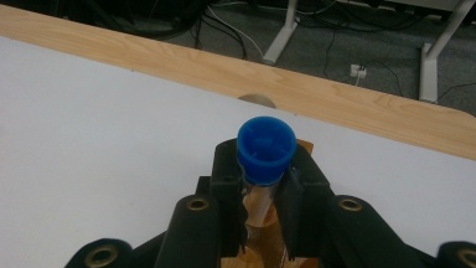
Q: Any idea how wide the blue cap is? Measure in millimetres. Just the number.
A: 17
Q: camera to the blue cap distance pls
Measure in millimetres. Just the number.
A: 91
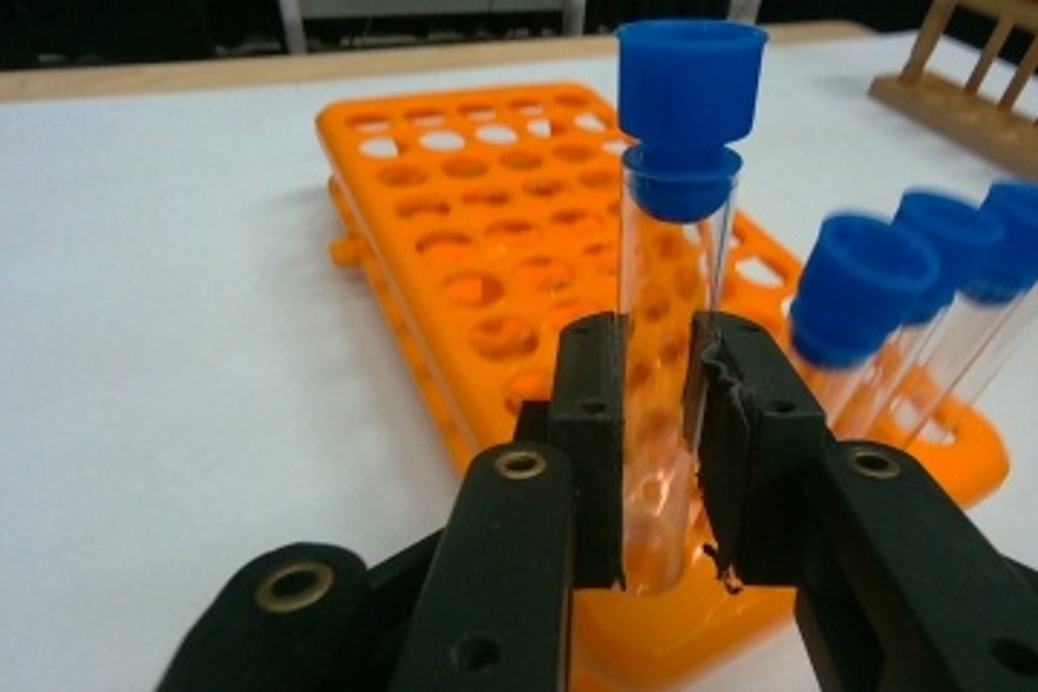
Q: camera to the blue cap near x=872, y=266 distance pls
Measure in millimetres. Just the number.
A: 86
